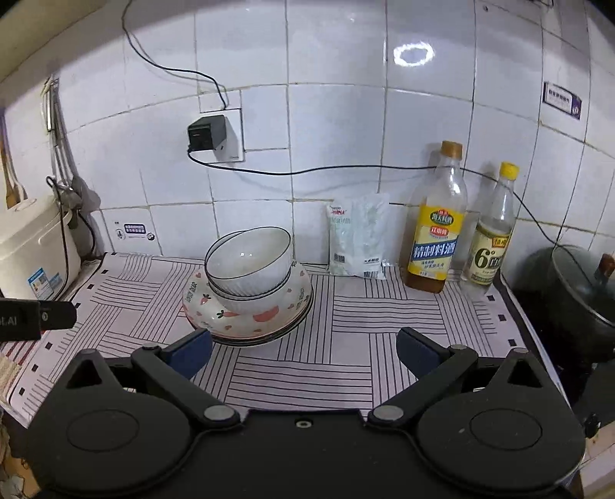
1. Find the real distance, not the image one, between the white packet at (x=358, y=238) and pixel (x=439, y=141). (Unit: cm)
It's about 21.4 cm.
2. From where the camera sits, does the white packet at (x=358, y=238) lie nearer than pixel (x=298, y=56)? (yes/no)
no
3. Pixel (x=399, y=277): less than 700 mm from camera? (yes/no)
yes
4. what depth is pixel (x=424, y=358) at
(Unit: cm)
Estimated at 9.9 cm.
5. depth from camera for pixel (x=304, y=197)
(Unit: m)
Roughly 0.484 m from the viewpoint.
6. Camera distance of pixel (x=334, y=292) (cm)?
Somewhere near 49.1 cm.
